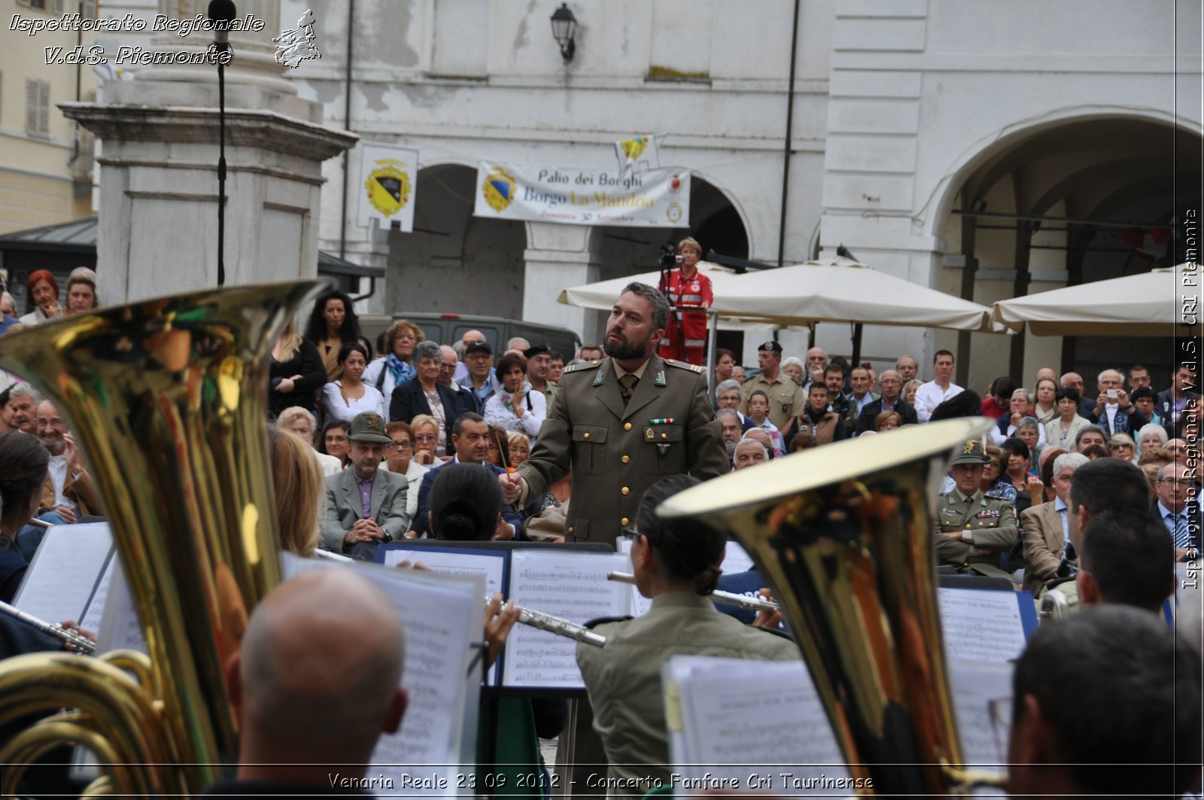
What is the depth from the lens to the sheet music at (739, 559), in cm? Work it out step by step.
Opposite edges: (731, 540), (731, 573)
True size parallel to the image plane ≈ 11.9 cm
Size in the image = 573 - 540 = 33 px
Focal length ≈ 1400 px
Distance from the camera = focal length × true size / size in the image = 1400 × 11.9 / 33 = 504.8 cm
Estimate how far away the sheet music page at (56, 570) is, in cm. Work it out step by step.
Opposite edges: (74, 523), (53, 622)
True size parallel to the image plane ≈ 27.8 cm
Size in the image = √((74 - 53)² + (622 - 523)²) = 101 px
Distance from the camera = focal length × true size / size in the image = 1400 × 27.8 / 101 = 385.3 cm
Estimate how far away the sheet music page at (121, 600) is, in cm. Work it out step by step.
Opposite edges: (116, 556), (119, 649)
True size parallel to the image plane ≈ 17.6 cm
Size in the image = √((119 - 116)² + (649 - 556)²) = 93 px
Distance from the camera = focal length × true size / size in the image = 1400 × 17.6 / 93 = 264.9 cm
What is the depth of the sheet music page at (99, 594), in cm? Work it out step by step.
Opposite edges: (117, 554), (81, 626)
True size parallel to the image plane ≈ 21.8 cm
Size in the image = √((117 - 81)² + (626 - 554)²) = 80 px
Distance from the camera = focal length × true size / size in the image = 1400 × 21.8 / 80 = 381.5 cm
